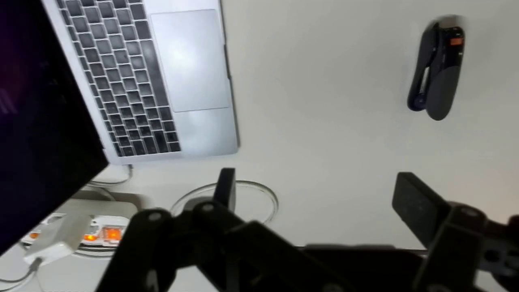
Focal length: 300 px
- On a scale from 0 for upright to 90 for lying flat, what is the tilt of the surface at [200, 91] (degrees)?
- approximately 90°
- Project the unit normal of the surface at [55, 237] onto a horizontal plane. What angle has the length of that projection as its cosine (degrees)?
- approximately 2°
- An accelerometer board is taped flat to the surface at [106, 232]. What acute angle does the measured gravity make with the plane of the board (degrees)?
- approximately 80°
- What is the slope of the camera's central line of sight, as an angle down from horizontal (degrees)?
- approximately 57°
